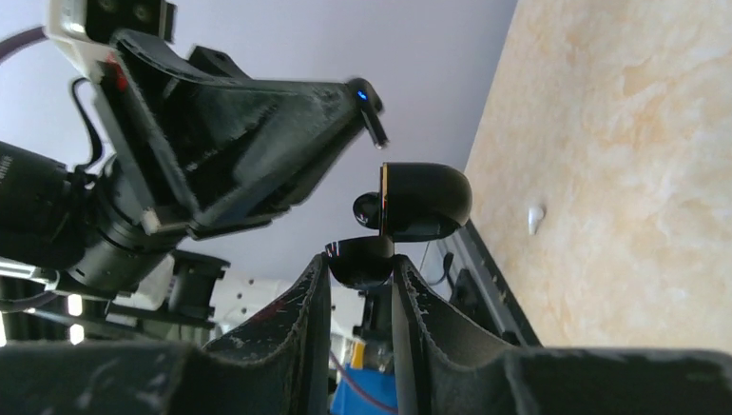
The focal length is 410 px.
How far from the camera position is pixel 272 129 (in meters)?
0.17

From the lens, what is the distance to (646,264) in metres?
0.28

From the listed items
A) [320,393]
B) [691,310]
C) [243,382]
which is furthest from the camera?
[691,310]

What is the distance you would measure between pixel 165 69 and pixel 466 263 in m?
0.51

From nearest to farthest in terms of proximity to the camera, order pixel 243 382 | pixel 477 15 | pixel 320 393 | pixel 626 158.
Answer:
pixel 243 382 < pixel 320 393 < pixel 626 158 < pixel 477 15

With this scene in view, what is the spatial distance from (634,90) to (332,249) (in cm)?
30.7

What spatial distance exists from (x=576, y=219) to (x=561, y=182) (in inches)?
1.98

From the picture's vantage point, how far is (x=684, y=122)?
0.27 meters

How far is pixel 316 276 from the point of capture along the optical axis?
0.12 metres

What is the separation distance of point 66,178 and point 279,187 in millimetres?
123

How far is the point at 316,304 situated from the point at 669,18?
34.6 cm

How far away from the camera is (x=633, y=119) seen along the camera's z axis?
314 mm

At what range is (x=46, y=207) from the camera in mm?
213

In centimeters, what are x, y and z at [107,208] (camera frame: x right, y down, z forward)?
(-13.4, 0.1, 21.6)

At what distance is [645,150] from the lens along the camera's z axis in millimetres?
296

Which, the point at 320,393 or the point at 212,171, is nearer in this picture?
the point at 320,393

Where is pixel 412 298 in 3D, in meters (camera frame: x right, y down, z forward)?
(0.011, 0.022, 0.100)

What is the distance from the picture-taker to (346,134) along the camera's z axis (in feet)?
0.56

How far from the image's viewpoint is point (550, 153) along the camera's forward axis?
42.7 cm

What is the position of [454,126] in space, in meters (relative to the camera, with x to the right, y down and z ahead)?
(0.160, -0.146, 0.733)

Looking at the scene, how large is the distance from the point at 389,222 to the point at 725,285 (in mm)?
212

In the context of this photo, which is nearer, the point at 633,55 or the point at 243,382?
the point at 243,382

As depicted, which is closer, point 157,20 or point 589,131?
point 157,20
